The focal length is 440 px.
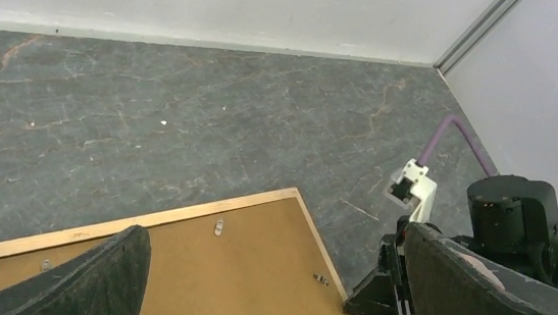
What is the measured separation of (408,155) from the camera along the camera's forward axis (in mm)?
773

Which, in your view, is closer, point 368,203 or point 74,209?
point 74,209

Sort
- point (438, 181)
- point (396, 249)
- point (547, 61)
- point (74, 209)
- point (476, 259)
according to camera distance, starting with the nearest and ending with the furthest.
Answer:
point (476, 259) → point (396, 249) → point (74, 209) → point (438, 181) → point (547, 61)

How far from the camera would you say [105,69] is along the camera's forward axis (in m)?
0.612

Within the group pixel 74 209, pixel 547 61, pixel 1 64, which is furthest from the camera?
pixel 547 61

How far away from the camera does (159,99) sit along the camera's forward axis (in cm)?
62.0

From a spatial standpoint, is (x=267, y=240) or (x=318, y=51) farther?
(x=318, y=51)

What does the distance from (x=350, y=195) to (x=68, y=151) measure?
0.390 m

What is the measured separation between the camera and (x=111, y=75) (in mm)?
610

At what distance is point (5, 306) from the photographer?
0.081 m

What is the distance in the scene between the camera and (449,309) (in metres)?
0.108

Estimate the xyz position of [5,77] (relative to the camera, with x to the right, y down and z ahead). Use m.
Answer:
(-0.335, -0.097, 0.544)

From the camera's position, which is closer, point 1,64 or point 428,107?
point 1,64

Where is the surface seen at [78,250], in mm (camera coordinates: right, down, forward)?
(-213, 99, 462)

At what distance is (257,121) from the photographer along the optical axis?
67.2cm

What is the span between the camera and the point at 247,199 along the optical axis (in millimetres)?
576

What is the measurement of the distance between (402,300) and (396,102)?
0.478 metres

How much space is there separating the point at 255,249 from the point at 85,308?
0.452m

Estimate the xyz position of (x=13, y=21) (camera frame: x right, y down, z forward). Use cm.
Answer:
(-35.3, -18.0, 59.4)

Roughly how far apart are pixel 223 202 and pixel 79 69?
0.266 meters

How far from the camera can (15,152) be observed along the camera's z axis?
49.7 centimetres

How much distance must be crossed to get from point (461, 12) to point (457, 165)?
1.022 feet

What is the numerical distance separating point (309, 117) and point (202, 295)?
0.351 metres
